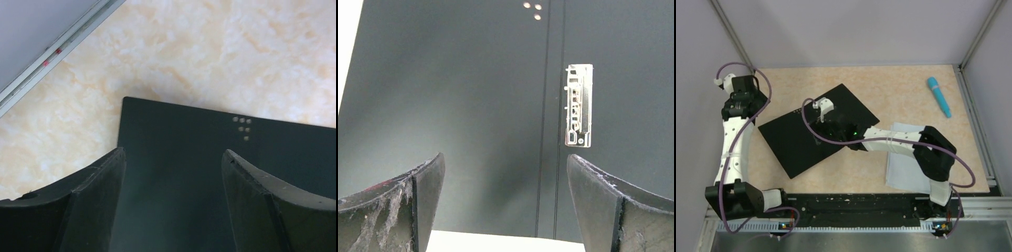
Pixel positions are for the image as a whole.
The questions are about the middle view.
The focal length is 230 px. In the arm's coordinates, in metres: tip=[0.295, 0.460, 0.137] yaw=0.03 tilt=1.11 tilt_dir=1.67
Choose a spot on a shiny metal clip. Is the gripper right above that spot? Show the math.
Shiny metal clip: pixel (578, 105)
Where the gripper would land: (520, 169)
Error right in the picture: about 0.067 m
Error up in the picture: about 0.073 m
Picture right, in the arm's axes = (cos(yaw), sin(yaw)) = (cos(0.03), sin(0.03)) = (1.000, 0.030)
Picture up, in the arm's axes = (-sin(yaw), cos(yaw)) = (-0.030, 1.000)
Move = error right * picture right + error up * picture up = 0.067 * (1.000, 0.030) + 0.073 * (-0.030, 1.000) = (0.065, 0.075) m
Goal = tip + move = (0.295, 0.460) + (0.065, 0.075) = (0.360, 0.535) m
Length of the move = sqrt(0.065^2 + 0.075^2) = 0.099 m
Lined up (within 0.02 m)? 0.099 >= 0.02, so no
